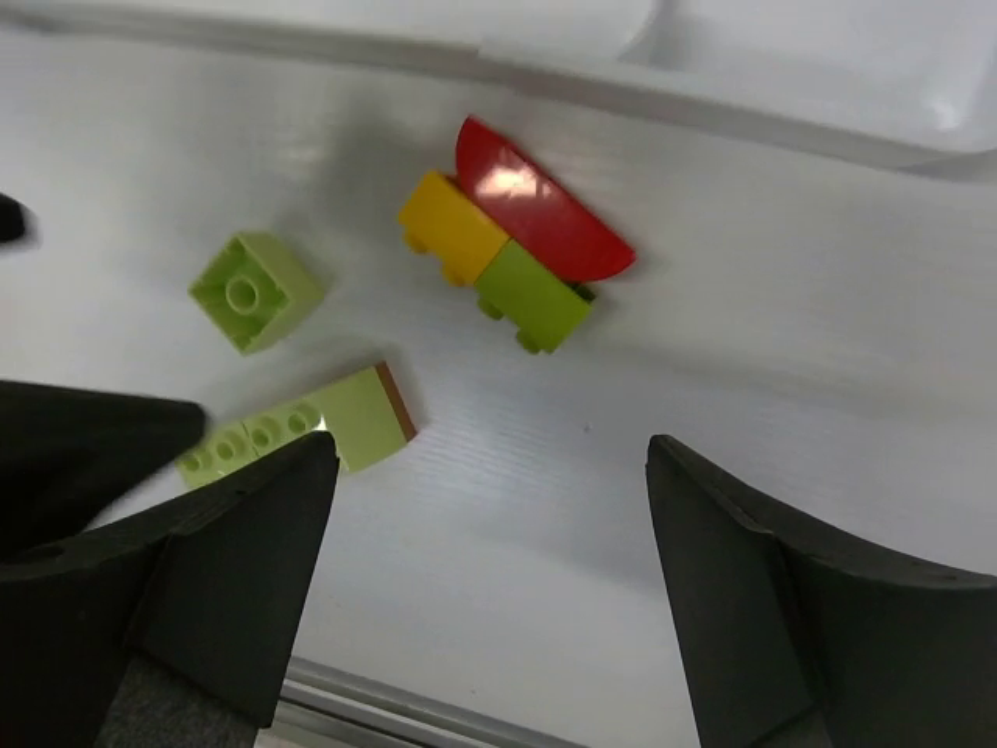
**If a marble started at the white tray at x=874, y=81 and rolled straight toward the left edge of the photo, would it cross the photo's centre line?**
yes

**Pushed sideways the long way to the frame's border, which border does the white tray at x=874, y=81 hit, left or right?**
left

